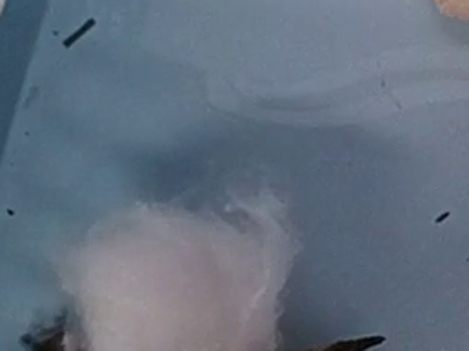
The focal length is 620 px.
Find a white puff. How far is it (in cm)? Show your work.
Location: (175, 290)
Endpoints: (74, 314), (280, 291)
Apparent size = sqrt((280 - 74)**2 + (314 - 291)**2) = 207 px
Physical size ~ 3.9 cm
Depth = focal length * physical size / apparent size = 620 * 3.9 / 207 = 11.7 cm
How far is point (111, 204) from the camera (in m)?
0.123
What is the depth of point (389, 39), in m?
0.115
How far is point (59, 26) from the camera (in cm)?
12.8
